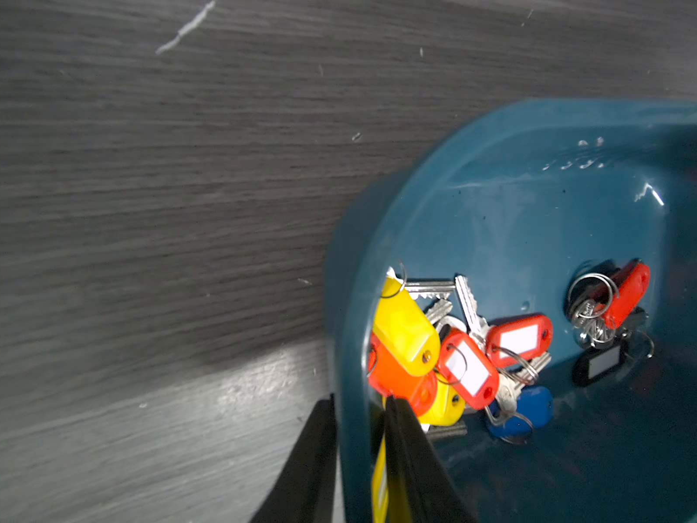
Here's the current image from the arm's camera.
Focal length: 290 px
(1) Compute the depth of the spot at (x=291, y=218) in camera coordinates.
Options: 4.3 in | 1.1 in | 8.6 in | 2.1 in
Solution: 4.3 in
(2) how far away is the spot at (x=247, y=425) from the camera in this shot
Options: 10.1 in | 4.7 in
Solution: 4.7 in
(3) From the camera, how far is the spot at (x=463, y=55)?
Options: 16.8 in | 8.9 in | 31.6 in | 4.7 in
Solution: 4.7 in
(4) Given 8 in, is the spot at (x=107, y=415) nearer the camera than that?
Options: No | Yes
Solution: Yes
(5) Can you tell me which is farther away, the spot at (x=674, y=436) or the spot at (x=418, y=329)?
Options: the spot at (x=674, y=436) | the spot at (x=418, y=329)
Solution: the spot at (x=674, y=436)
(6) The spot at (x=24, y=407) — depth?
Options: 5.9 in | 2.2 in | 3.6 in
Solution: 3.6 in
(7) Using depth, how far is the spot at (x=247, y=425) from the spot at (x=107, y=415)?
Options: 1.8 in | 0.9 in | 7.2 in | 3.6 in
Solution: 1.8 in
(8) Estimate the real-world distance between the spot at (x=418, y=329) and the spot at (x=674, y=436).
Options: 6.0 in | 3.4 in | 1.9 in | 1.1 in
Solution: 6.0 in
